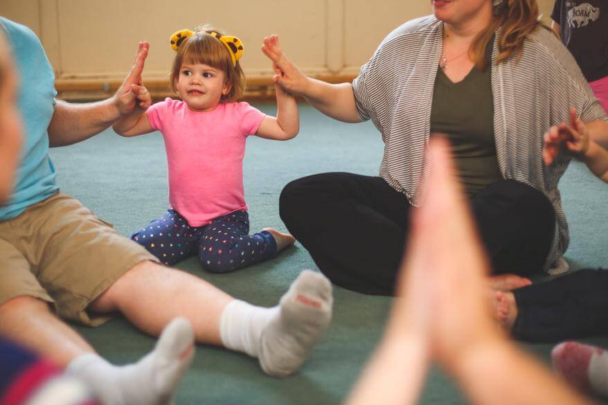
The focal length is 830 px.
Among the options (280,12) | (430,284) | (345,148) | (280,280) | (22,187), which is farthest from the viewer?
(280,12)

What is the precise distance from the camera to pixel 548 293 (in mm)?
1725

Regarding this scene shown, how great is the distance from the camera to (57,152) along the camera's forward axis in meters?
3.54

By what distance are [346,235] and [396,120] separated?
0.33 metres

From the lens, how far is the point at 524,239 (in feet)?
6.20

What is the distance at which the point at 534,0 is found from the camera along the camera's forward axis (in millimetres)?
2011

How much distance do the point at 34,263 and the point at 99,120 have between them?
1.34ft

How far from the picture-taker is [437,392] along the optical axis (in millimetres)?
1470

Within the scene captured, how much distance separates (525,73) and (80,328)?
116 cm

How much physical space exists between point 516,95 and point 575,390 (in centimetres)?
75

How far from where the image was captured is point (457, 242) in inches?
25.4

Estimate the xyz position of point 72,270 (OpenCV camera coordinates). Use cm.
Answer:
(-47, 14, 168)

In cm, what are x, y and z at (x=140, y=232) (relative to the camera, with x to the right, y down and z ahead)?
(-43, 8, 217)

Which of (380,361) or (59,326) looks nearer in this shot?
(380,361)

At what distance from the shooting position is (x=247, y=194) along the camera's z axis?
2.82 metres

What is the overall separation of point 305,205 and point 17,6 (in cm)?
318

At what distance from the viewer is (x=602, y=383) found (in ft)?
4.74

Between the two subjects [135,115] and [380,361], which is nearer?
[380,361]

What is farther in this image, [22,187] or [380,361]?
[22,187]

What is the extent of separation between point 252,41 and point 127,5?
0.73 metres

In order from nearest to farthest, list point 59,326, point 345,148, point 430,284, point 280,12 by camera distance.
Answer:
point 430,284, point 59,326, point 345,148, point 280,12

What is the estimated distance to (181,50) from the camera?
2233 mm

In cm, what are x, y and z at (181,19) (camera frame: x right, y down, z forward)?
(-69, -103, 463)
